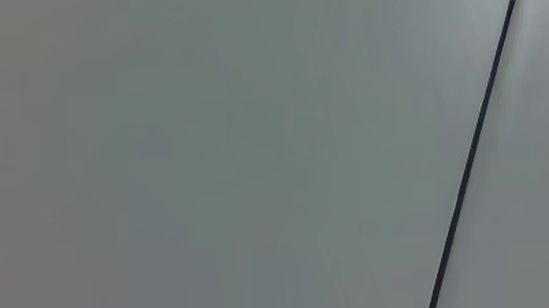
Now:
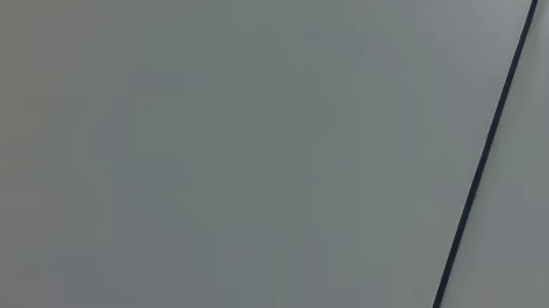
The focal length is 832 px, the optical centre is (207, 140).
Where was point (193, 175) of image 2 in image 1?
[175, 238]
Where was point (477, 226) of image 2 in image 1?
[453, 278]
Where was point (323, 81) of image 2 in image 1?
[298, 139]
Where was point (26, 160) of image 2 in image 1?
[9, 229]
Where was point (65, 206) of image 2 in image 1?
[48, 273]
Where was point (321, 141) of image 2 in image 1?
[298, 199]
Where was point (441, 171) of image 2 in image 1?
[416, 225]
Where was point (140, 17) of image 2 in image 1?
[117, 82]
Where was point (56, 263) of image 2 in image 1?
out of view
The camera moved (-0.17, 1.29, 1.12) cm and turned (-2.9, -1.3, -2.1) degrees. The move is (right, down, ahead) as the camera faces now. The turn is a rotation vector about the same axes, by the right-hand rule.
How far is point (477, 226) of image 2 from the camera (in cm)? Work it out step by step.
Match in image 1: (453, 278)
Lens distortion: small
Without the rotation = (453, 278) rotated by (2.9, 1.3, 2.1) degrees = (467, 245)
Parallax in y = 245 - 226 = 19 px
Pixels from centre = 245 - 140 = 105 px
Depth = (focal length × move down - pixels from centre × move ahead) / parallax = (832 × 1.29 - 105 × 1.12) / 19 = (1073.28 - 117.6) / 19 = 955.68 / 19 = 50.3 cm
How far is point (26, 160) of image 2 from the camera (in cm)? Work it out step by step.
Match in image 1: (9, 229)
Lens distortion: small
Without the rotation = (9, 229) rotated by (2.9, 1.3, 2.1) degrees = (27, 179)
Parallax in y = 179 - 160 = 19 px
Pixels from centre = 179 - 140 = 39 px
Depth = (focal length × move down - pixels from centre × move ahead) / parallax = (832 × 1.29 - 39 × 1.12) / 19 = (1073.28 - 43.68) / 19 = 1029.6 / 19 = 54.2 cm
